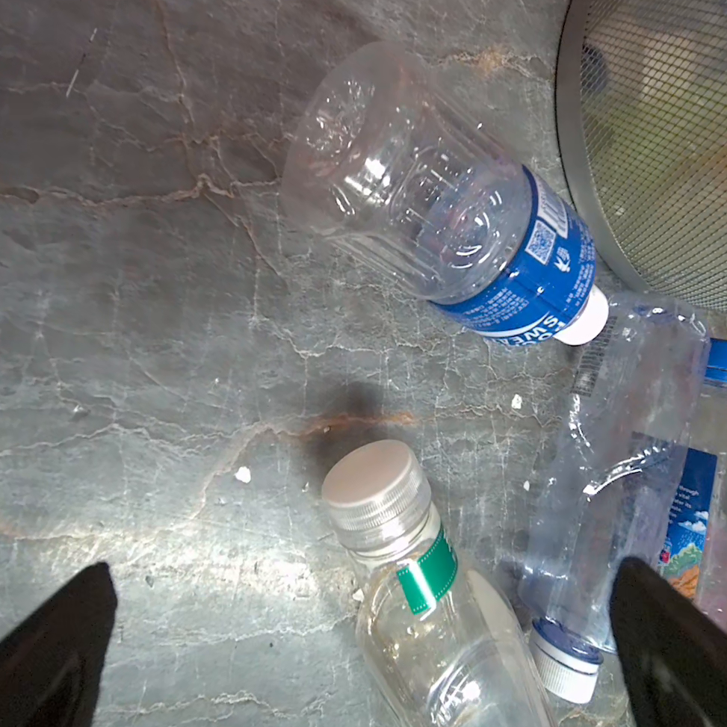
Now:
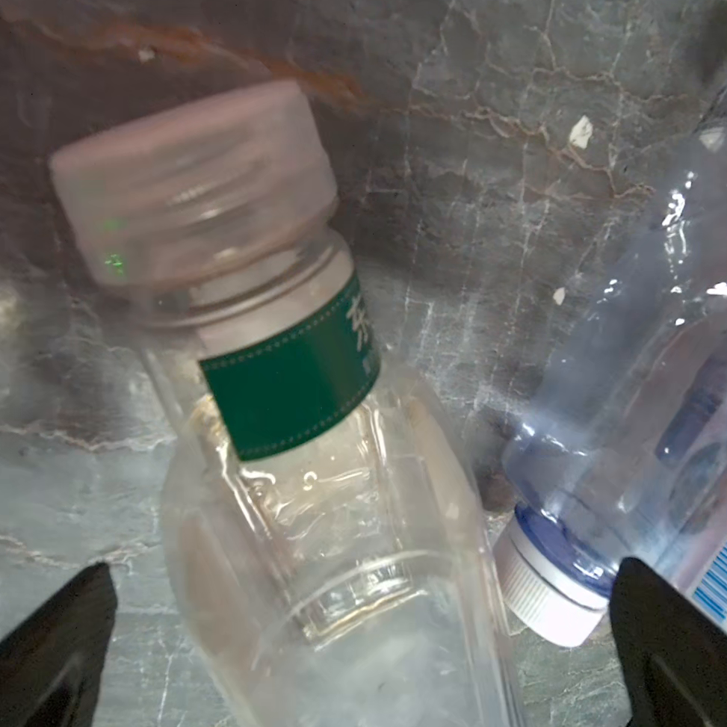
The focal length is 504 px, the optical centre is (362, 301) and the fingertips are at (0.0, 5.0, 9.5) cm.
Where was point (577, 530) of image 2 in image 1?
[567, 624]
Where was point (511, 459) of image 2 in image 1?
[523, 592]
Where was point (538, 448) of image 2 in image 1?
[536, 580]
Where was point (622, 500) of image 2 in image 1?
[592, 602]
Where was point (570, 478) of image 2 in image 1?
[555, 595]
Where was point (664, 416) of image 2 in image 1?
[603, 544]
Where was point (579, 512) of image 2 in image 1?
[565, 614]
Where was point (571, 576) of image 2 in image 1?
[573, 655]
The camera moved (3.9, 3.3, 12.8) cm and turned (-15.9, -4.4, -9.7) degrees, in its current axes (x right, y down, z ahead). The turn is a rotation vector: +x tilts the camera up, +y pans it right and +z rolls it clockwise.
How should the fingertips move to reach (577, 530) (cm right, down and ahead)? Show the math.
Same point in image 1: (567, 624)
Lens distortion: small, but non-square pixels can throw off triangulation
Estimated depth ≈ 12.7 cm
Right of the camera ≈ 5.4 cm
Down from the camera ≈ 5.4 cm
Offset = (right, down, depth) - fingertips = (5.4, 5.4, 12.7) - (0.0, 5.0, 9.5) = (5.4, 0.4, 3.2) cm
If I closed now, would that point be between the fingertips? no
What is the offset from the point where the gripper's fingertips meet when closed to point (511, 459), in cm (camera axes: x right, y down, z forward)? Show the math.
Same point in image 1: (523, 592)
Lens distortion: small
Corrected for the turn = (523, 592) rotated by (15.9, 4.4, 9.7) degrees = (509, 455)
Disparity in y = 455 - 459 = -4 px, too small to triangulate
Estimated depth ≈ 14.8 cm
Right of the camera ≈ 4.4 cm
Down from the camera ≈ 4.4 cm
Offset = (right, down, depth) - fingertips = (4.4, 4.4, 14.8) - (0.0, 5.0, 9.5) = (4.4, -0.6, 5.3) cm
If I closed now, would that point be between the fingertips? no
